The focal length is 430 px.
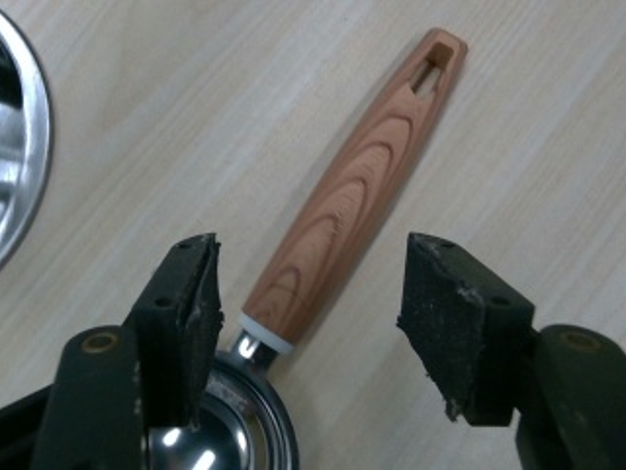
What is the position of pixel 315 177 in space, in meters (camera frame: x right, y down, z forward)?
(0.001, -0.021, 0.155)

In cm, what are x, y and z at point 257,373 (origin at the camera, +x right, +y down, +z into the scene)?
(-1.8, 4.4, 13.6)

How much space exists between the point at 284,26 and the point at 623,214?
0.139 metres

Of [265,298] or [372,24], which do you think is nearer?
[265,298]

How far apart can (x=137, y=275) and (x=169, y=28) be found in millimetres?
97

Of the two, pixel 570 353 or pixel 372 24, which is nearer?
pixel 570 353

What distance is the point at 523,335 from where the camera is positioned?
2.84 inches

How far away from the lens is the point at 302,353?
14.5 cm

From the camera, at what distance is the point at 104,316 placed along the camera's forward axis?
146 millimetres

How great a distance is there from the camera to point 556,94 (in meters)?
0.161

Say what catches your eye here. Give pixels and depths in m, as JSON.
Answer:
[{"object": "pale wood-grain table", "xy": [546, 126], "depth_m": 0.159}]

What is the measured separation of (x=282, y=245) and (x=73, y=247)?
3.11 inches

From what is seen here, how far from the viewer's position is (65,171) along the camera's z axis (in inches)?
6.05

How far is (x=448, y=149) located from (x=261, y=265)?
0.079 meters

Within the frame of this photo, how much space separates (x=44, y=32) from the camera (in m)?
0.162

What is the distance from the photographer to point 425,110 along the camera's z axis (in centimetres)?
14.8

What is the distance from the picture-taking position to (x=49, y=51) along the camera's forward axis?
0.161 m

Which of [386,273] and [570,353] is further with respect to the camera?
[386,273]
